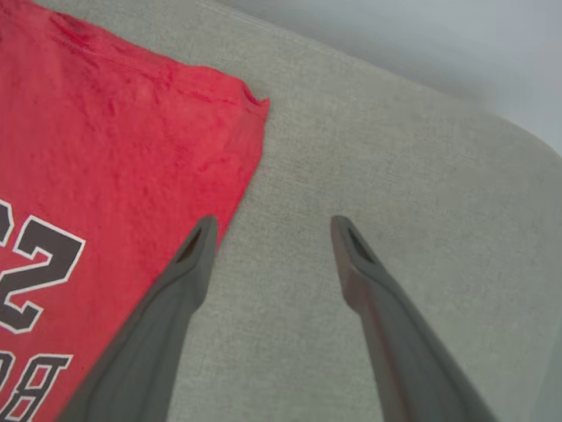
which nearer the spot at column 472, row 158 or the spot at column 285, row 228: the spot at column 285, row 228
distance between the spot at column 422, row 200 and the spot at column 472, row 158: 7 cm
camera range to the spot at column 387, row 300: 7 cm
